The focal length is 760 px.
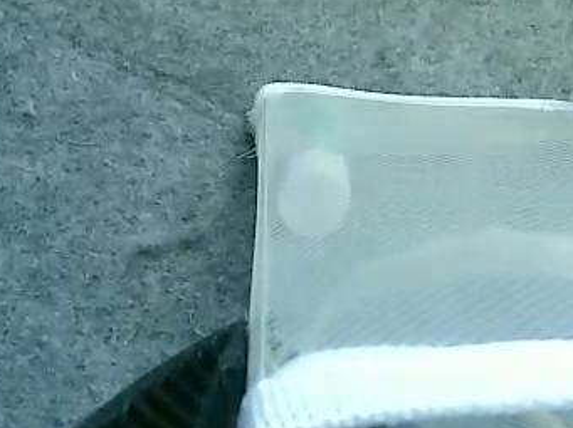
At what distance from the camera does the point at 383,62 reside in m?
0.299

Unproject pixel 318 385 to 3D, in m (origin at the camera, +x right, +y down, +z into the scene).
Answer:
(0.005, 0.025, 0.111)

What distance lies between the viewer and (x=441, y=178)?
10.99 inches

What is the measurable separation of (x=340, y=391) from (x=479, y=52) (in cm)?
22.1

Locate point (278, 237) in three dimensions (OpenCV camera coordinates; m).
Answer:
(-0.003, 0.008, 0.273)

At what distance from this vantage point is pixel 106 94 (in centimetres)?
29.5

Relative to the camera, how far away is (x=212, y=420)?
0.115 m

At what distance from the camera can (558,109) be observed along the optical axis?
0.296 metres

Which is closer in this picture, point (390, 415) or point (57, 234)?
point (390, 415)

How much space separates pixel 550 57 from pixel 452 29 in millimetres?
39

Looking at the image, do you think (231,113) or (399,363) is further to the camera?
(231,113)

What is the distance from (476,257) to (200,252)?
3.96 inches

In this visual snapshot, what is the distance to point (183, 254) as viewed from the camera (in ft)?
0.933

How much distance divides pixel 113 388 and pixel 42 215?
2.78 inches

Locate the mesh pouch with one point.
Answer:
[489,235]

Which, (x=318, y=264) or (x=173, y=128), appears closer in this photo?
(x=318, y=264)

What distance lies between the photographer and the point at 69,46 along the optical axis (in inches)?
11.74

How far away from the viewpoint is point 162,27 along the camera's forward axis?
30.0 cm
